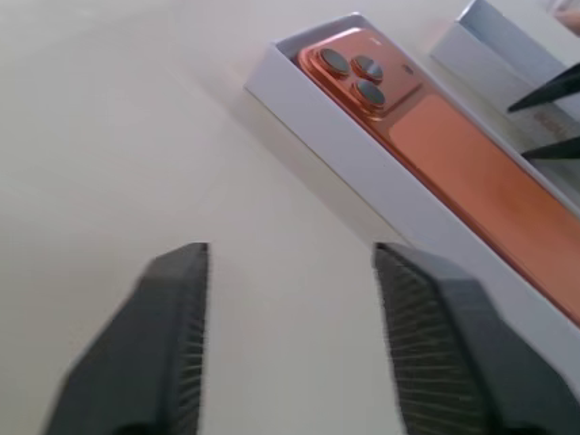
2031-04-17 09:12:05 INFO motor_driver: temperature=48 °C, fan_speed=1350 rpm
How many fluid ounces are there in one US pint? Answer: There are 16 US fluid ounces in one US pint.
Which has more distance from the camera: the phone seen at [461, 179] or the spot at pixel [281, 198]? Answer: I think the phone seen at [461, 179].
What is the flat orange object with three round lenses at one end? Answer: It is a smartphone lying with its back facing up.
Checking: how far is the spot at pixel [453, 69] from the phone seen at [461, 179]? Answer: approx 17.3 centimeters
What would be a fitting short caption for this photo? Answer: Unboxing on a pale tabletop
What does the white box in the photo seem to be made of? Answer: Cardboard
Is the camera closer to the spot at pixel [506, 287] than to the spot at pixel [428, 266]? Answer yes or no. Answer: No.
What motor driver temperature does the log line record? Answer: 48 °C
